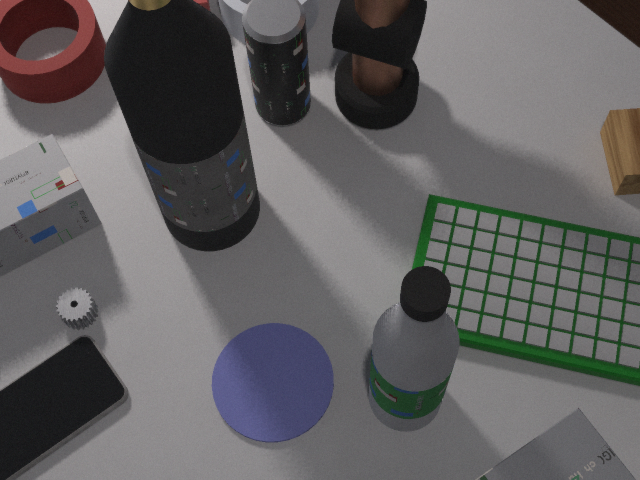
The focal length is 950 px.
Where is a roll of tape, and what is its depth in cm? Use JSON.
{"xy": [57, 70], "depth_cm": 87.3}
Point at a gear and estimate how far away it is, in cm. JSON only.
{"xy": [77, 308], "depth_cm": 79.6}
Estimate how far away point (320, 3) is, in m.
0.956
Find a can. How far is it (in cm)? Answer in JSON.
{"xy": [278, 59], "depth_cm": 79.7}
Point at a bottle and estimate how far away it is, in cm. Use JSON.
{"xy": [413, 352], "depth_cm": 62.1}
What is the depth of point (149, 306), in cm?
82.0
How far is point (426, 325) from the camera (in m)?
0.587
